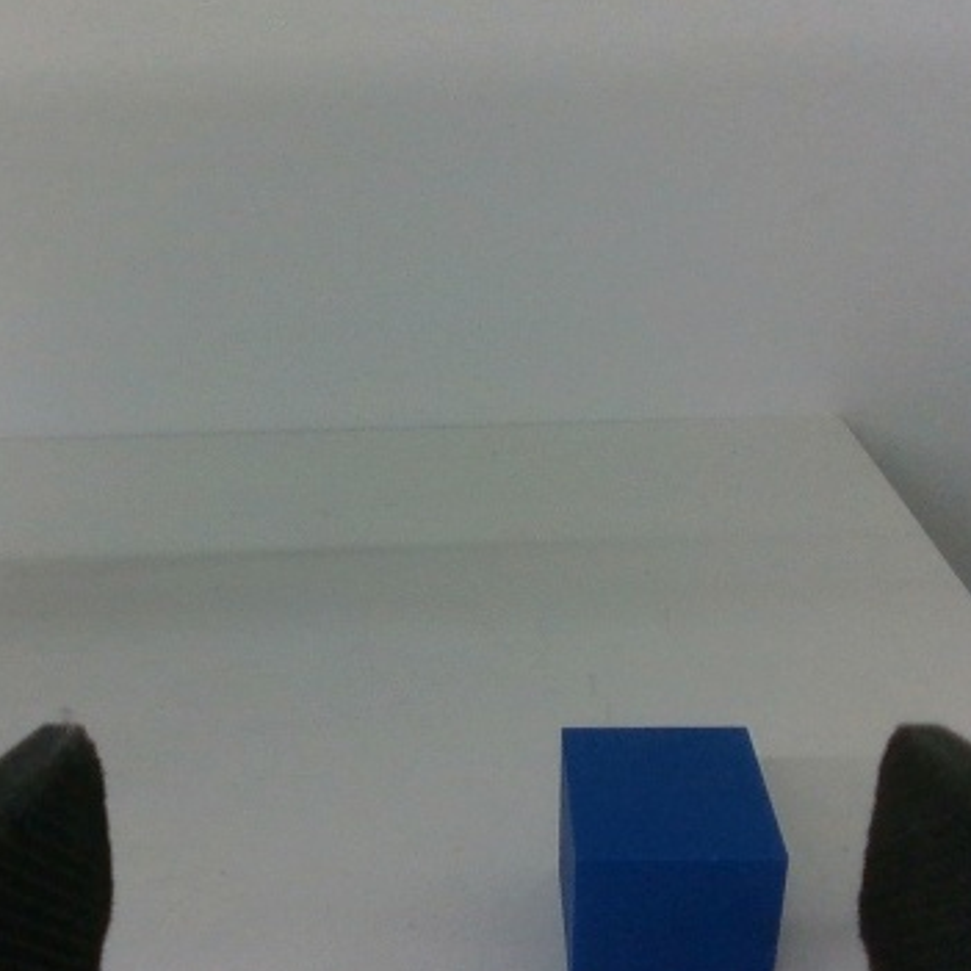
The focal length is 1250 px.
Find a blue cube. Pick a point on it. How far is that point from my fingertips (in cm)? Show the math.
Where the fingertips would meet: at (479, 830), depth: about 11.9 cm
Blue cube: at (670, 850), depth: about 29.5 cm
Forward = object depth - fingertip depth = 29.5 - 11.9 = 17.6 cm
Right of the fingertips: about 5.6 cm
Down from the fingertips: about 5.2 cm
Straight-line distance = sqrt(forward^2 + right^2 + down^2) = sqrt(17.6^2 + 5.6^2 + 5.2^2) = 19.2 cm
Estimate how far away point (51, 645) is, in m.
0.479
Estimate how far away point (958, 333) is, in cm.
62.4
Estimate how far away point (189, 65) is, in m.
0.569
